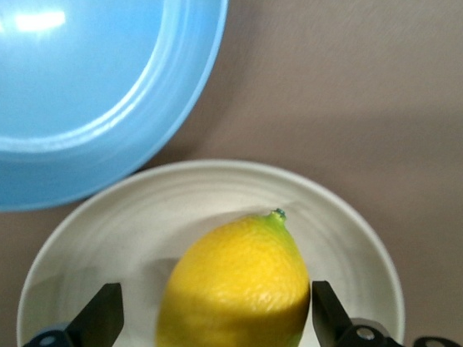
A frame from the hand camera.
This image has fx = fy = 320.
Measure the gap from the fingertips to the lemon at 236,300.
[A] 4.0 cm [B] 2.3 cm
[A]

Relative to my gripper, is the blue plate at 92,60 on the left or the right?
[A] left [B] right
[A]

